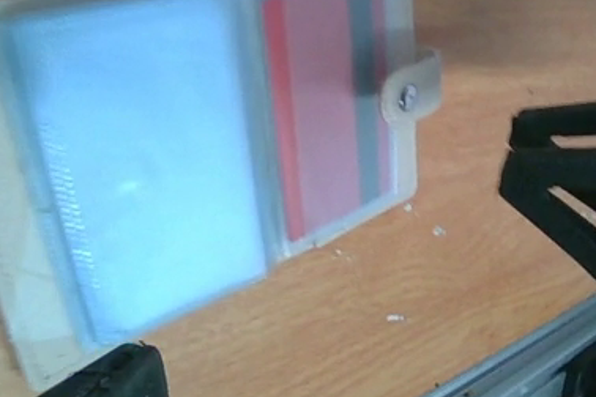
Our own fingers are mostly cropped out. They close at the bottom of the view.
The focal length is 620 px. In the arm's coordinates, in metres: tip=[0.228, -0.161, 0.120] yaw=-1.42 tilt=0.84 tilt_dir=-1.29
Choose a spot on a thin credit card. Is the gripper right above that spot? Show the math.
Thin credit card: pixel (327, 32)
Going straight down, the gripper lands at: (90, 192)
Error right in the picture ~ 0.083 m
Error up in the picture ~ 0.034 m
Picture right, in the arm's axes = (cos(yaw), sin(yaw)) = (cos(-1.42), sin(-1.42)) = (0.150, -0.989)
Picture up, in the arm's axes = (-sin(yaw), cos(yaw)) = (0.989, 0.150)
Move = error right * picture right + error up * picture up = 0.083 * (0.150, -0.989) + 0.034 * (0.989, 0.150) = (0.046, -0.077) m
Goal = tip + move = (0.228, -0.161) + (0.046, -0.077) = (0.274, -0.238) m
Length of the move = sqrt(0.046**2 + (-0.077)**2) = 0.090 m
Lined up (within 0.02 m)? 0.090 >= 0.02, so no
